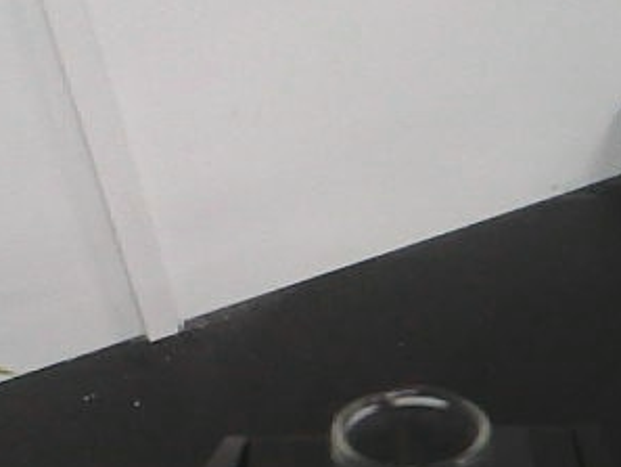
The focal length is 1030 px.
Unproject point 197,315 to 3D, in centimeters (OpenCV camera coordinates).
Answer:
(-8.9, 6.5, 83.1)

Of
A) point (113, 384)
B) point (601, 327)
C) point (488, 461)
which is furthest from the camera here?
point (113, 384)

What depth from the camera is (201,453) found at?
0.687 metres

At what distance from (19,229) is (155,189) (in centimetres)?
9.8

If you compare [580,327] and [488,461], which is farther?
[580,327]

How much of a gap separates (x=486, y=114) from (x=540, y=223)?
10.6 cm

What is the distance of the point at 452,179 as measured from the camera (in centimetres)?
85.9

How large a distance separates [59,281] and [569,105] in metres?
0.439

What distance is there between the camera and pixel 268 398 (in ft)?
2.374

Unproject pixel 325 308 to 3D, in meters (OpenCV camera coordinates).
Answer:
(0.012, 0.059, 0.807)

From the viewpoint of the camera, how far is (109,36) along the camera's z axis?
2.361 feet

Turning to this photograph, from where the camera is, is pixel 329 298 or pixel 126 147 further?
pixel 329 298

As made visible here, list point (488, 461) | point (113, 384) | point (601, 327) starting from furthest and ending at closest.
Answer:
point (113, 384)
point (601, 327)
point (488, 461)

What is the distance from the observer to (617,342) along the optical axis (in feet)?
2.320

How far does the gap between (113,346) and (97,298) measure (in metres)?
0.043

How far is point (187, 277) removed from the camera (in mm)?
817

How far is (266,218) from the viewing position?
81.8 centimetres

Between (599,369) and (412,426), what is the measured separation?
0.615m

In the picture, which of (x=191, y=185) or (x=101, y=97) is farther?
(x=191, y=185)

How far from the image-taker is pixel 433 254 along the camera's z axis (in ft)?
2.796

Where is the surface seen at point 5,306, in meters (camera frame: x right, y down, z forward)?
(-0.221, 0.054, 0.777)

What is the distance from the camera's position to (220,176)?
790 mm

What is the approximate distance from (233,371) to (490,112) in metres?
0.299
